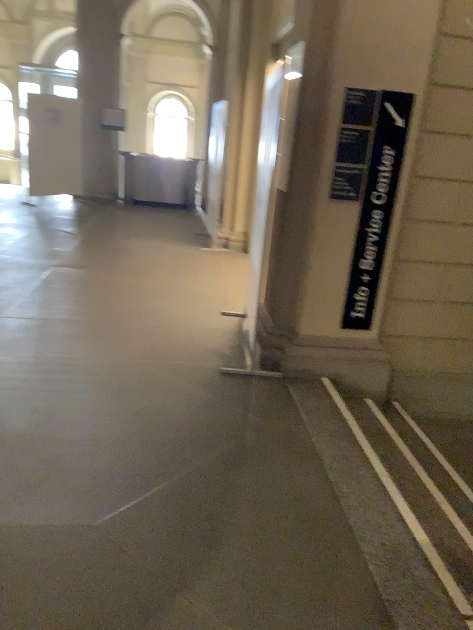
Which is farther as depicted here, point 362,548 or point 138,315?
point 138,315

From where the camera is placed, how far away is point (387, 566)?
2.00 metres

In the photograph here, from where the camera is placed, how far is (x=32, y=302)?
451 centimetres

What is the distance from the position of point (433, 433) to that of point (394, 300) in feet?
3.40

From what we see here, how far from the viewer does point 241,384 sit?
11.1 ft

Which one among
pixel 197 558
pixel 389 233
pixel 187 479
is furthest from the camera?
pixel 389 233

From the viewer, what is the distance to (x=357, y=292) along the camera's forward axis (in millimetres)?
3500

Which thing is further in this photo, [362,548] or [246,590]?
[362,548]

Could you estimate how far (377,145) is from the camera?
3207 millimetres

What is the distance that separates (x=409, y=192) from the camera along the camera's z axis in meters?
3.49

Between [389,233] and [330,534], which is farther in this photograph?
[389,233]

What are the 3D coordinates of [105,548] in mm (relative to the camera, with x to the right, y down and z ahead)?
(-487, 874, 1954)

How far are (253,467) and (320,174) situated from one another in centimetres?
181

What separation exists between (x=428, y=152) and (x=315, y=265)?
104 centimetres

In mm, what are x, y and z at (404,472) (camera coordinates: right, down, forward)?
(905, 867, 2869)

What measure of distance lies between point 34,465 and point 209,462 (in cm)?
80

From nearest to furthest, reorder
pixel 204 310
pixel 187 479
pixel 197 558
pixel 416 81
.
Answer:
pixel 197 558, pixel 187 479, pixel 416 81, pixel 204 310

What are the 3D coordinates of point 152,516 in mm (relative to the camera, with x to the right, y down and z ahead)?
(-343, 825, 2135)

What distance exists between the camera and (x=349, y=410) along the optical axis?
343cm

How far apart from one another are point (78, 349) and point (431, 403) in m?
2.65

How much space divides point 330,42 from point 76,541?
2.89 metres

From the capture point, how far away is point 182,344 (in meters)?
3.91

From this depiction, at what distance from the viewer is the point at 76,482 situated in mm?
2301
